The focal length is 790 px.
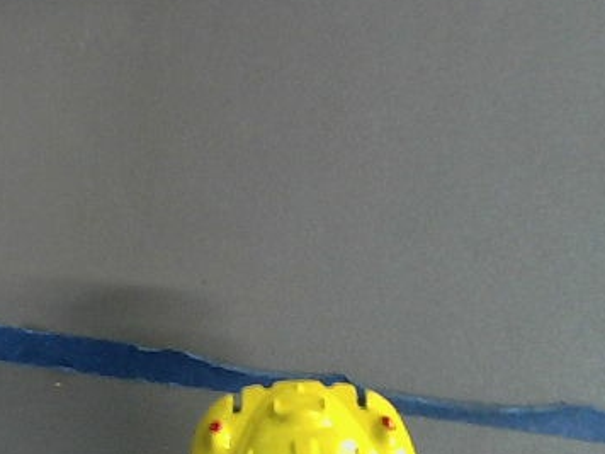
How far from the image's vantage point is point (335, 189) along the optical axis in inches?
8.83

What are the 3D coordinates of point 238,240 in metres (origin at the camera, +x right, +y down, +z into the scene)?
(-0.018, 0.004, 0.222)

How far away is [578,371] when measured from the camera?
22.9 cm

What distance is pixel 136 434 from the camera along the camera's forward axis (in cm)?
21.8

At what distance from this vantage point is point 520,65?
9.03 inches

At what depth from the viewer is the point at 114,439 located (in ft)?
0.713

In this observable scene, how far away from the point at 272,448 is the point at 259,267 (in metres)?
0.076

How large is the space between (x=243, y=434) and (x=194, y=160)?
3.52 inches

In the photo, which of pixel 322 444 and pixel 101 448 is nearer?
pixel 322 444

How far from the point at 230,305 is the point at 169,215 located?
1.21 inches

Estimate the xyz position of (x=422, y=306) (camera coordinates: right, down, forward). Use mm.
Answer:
(34, 23, 226)

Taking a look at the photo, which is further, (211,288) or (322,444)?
(211,288)

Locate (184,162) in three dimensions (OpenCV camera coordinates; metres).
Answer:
(-0.034, -0.018, 0.221)

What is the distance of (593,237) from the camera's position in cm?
23.0

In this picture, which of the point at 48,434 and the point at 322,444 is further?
the point at 48,434

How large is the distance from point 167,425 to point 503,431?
94 millimetres

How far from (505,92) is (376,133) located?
39mm

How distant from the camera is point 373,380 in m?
0.224

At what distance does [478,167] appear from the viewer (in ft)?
0.747

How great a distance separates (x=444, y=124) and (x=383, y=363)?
0.070m

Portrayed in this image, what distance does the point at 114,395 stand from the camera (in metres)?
0.218
